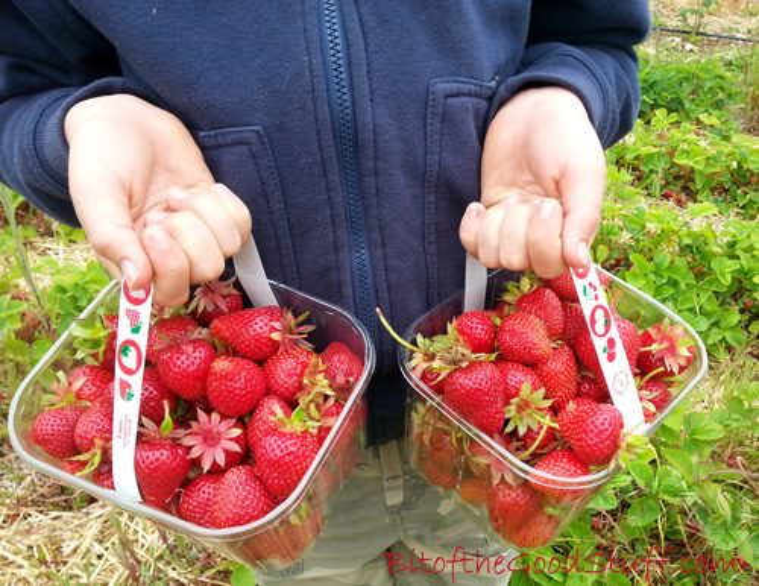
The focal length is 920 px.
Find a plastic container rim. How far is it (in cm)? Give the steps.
Position in the image: (160, 513)
Edge pixels: (20, 456), (339, 428)
Apparent size = √((339 - 20)² + (456 - 428)²) = 320 px
Physical size ≈ 14.6 cm
Depth = focal length × physical size / apparent size = 920 × 14.6 / 320 = 42.0 cm
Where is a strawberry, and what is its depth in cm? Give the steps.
Position in the image: (261, 331)
Edge pixels: (211, 331), (313, 327)
Apparent size = √((313 - 211)² + (331 - 327)²) = 102 px
Physical size ≈ 5.1 cm
Depth = focal length × physical size / apparent size = 920 × 5.1 / 102 = 46.0 cm
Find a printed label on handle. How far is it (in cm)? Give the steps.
Position in the image: (129, 384)
Edge pixels: (123, 494), (134, 290)
Apparent size = √((134 - 123)² + (494 - 290)²) = 204 px
Physical size ≈ 9.2 cm
Depth = focal length × physical size / apparent size = 920 × 9.2 / 204 = 41.5 cm
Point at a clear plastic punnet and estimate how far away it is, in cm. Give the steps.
Position in the image: (280, 521)
Edge pixels: (9, 424), (355, 454)
Apparent size = √((355 - 9)² + (454 - 424)²) = 347 px
Physical size ≈ 17.2 cm
Depth = focal length × physical size / apparent size = 920 × 17.2 / 347 = 45.6 cm
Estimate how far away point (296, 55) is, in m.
0.47
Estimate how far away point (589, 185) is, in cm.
44.1
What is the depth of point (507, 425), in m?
0.45
